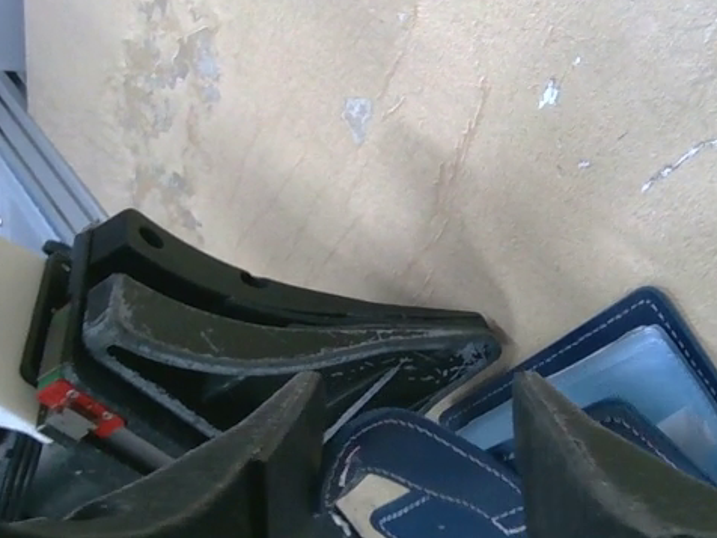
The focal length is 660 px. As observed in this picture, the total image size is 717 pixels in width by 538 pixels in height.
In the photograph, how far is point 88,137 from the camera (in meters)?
0.456

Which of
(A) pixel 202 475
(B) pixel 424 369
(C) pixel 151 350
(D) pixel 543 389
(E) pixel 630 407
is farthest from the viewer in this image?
(B) pixel 424 369

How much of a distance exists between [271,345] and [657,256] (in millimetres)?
108

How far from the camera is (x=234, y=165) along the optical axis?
1.072 ft

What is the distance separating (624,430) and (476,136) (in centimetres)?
10.2

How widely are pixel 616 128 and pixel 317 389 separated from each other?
0.357ft

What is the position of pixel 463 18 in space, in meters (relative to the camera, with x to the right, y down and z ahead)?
(0.033, -0.078, 0.207)

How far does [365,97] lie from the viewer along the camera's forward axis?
248mm

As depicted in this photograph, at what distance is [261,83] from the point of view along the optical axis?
29.5cm

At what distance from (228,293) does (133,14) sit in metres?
0.242

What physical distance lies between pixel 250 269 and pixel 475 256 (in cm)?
14.8

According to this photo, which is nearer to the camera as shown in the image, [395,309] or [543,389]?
[543,389]

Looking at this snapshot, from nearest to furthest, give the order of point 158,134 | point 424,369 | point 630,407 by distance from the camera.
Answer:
point 630,407 → point 424,369 → point 158,134

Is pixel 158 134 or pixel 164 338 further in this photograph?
pixel 158 134

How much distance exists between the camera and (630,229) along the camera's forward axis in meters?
0.177

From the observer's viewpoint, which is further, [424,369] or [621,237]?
[424,369]

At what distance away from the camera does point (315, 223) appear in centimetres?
28.7

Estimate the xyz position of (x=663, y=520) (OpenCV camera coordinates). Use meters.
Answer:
(0.031, 0.026, 0.063)

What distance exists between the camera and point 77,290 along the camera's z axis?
171 mm

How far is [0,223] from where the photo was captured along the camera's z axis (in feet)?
2.083

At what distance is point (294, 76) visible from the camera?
0.908ft

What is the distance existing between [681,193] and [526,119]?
5.3 centimetres

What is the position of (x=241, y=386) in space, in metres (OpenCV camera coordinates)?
(-0.031, 0.032, 0.178)
